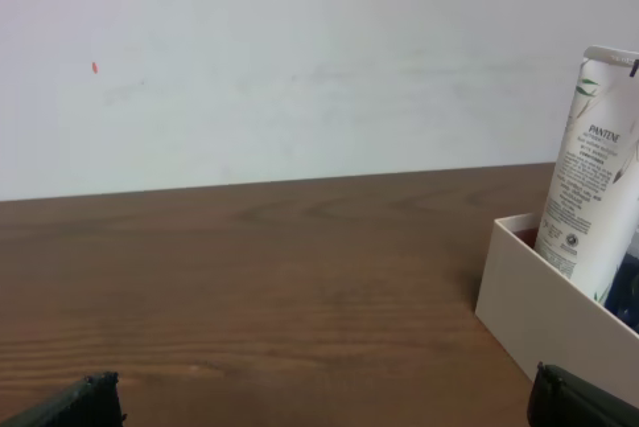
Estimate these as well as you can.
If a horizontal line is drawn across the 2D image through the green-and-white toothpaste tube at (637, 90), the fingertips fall below it.
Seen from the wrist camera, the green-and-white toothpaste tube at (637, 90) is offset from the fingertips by 168 mm to the right.
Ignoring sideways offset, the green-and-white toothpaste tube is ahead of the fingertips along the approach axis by 164 mm.
